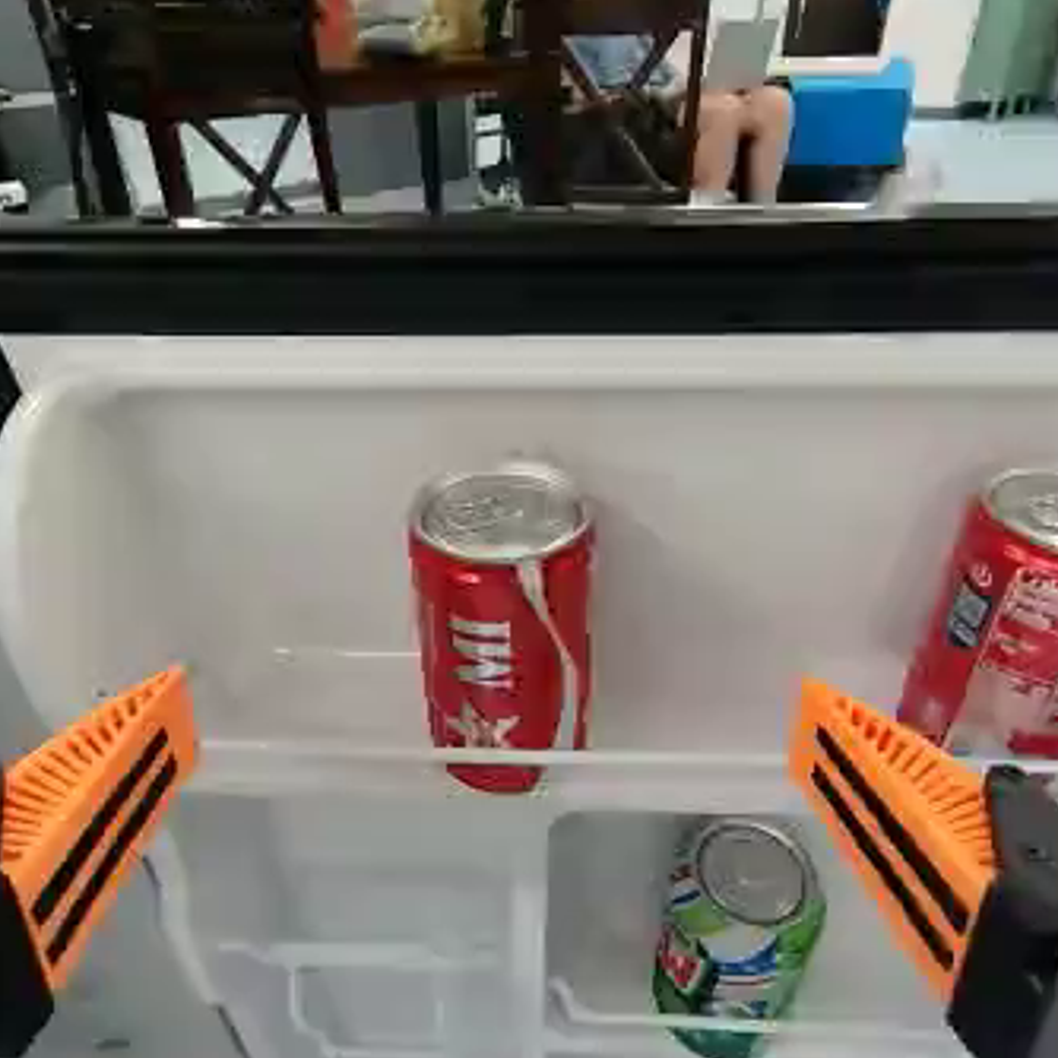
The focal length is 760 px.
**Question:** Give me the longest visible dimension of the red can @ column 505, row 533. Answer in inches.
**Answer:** 3.5 in

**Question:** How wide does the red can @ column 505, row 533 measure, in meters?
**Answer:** 0.049 m

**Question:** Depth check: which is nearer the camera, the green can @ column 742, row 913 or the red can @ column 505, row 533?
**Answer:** the red can

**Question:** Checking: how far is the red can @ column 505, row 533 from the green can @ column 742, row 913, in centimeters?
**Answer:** 20.9 cm

